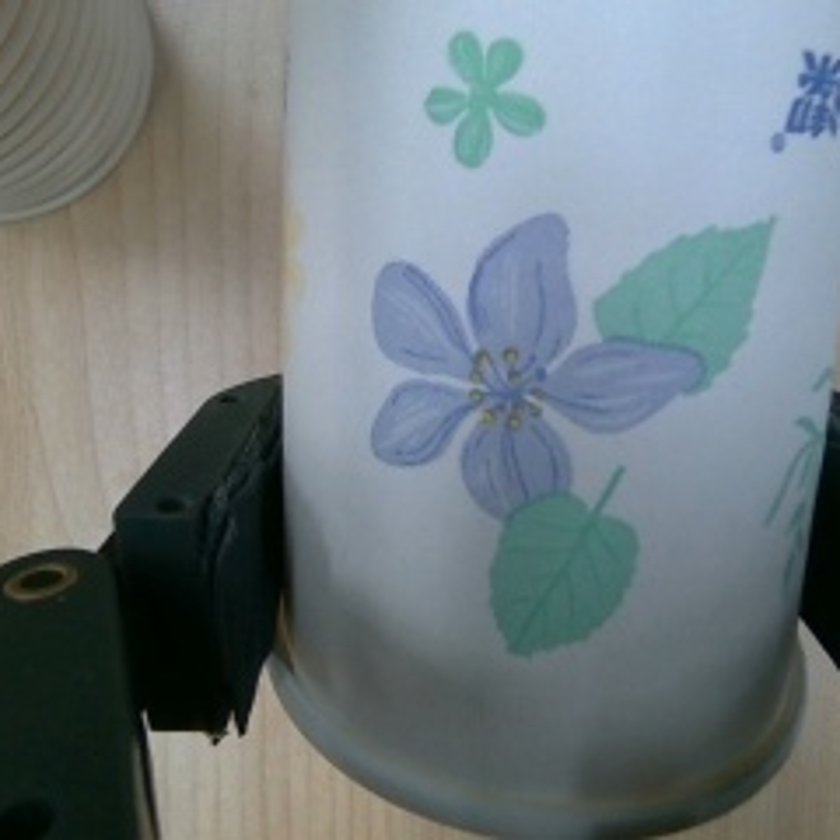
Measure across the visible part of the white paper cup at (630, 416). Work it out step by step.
True size ~ 4.3 cm
Endpoints: (287, 408), (823, 421)
Size in pixels = sqrt((823 - 287)**2 + (421 - 408)**2) = 536 px
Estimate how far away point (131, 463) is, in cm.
17.1
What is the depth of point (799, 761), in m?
0.185
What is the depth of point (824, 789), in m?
0.186
